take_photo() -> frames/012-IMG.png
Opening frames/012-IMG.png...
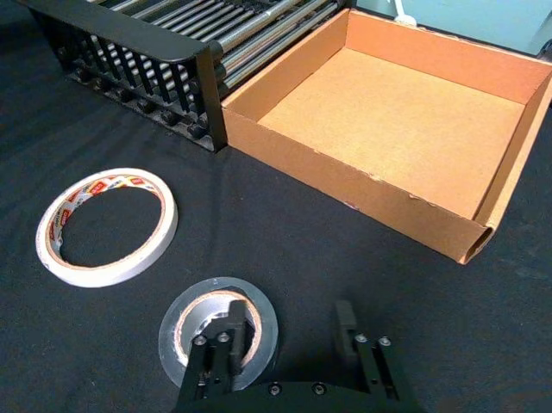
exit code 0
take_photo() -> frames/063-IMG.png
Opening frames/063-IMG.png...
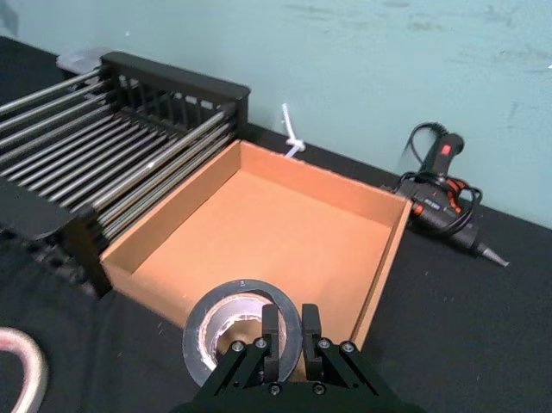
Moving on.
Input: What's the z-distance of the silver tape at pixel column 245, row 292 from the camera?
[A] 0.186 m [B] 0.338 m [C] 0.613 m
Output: A
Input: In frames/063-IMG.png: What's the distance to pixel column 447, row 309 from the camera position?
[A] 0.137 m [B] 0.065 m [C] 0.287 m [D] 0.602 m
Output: C
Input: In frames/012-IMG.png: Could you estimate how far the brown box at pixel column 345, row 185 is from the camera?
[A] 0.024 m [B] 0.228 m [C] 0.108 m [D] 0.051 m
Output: B
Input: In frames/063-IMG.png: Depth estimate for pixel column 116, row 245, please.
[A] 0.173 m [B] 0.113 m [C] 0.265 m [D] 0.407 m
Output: C
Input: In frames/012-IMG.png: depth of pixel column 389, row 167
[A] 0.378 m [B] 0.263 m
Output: B
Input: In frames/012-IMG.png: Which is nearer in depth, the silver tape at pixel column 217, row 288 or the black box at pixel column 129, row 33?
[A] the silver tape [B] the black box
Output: A
